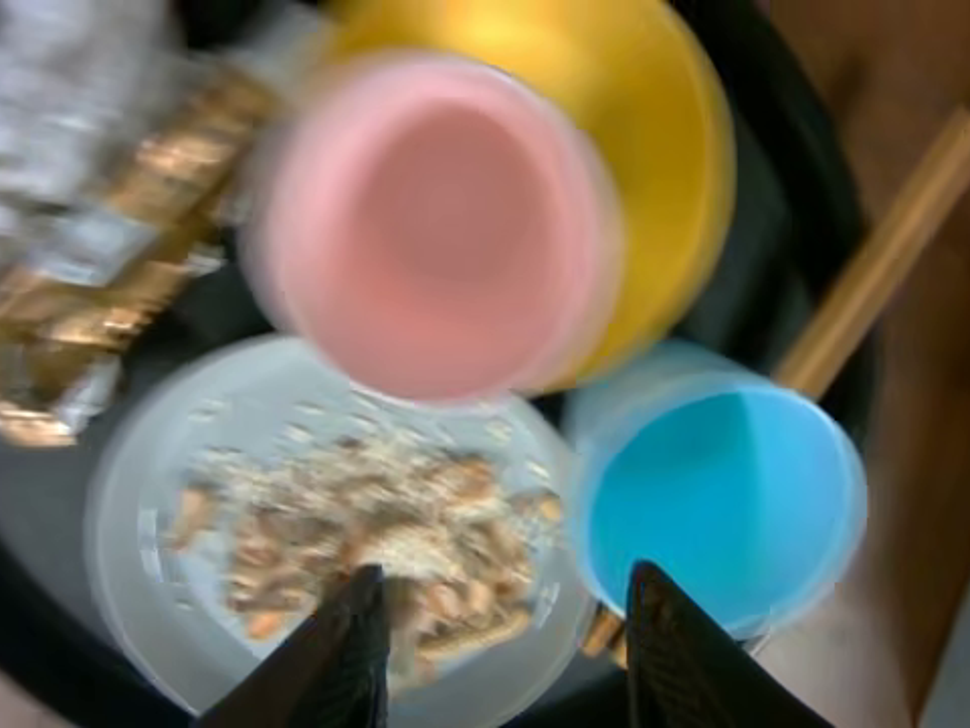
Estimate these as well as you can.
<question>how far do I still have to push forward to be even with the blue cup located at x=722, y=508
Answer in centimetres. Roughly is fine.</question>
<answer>11 cm.</answer>
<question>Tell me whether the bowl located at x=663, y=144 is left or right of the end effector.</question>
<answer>Right.</answer>
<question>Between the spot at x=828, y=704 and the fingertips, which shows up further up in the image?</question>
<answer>The fingertips.</answer>
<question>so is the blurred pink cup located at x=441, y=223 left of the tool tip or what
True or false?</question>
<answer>True.</answer>
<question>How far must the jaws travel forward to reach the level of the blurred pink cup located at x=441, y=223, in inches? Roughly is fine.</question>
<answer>6 in.</answer>
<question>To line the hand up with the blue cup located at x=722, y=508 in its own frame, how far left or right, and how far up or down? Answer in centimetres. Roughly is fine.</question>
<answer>7 cm right; 7 cm down.</answer>
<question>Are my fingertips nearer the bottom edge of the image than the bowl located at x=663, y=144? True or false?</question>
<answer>True.</answer>
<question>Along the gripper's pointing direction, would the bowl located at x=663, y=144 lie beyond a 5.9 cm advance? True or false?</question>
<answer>True.</answer>
